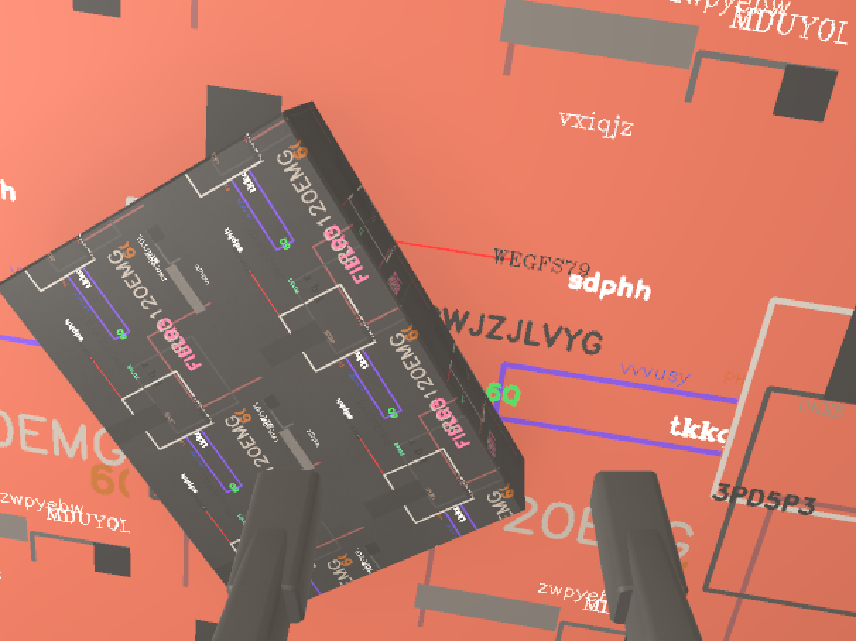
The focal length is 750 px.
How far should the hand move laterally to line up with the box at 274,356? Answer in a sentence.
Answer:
In the left-right direction, the box is displaced from the claw by 48 millimeters left.
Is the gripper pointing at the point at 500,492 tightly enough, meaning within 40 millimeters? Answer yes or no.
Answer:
no
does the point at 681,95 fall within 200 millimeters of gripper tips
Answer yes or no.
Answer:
yes
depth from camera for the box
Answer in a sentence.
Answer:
The camera is separated from the box by 198 millimeters.
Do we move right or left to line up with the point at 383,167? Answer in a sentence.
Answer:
In this image, the point at 383,167 sits on the gripper's left.
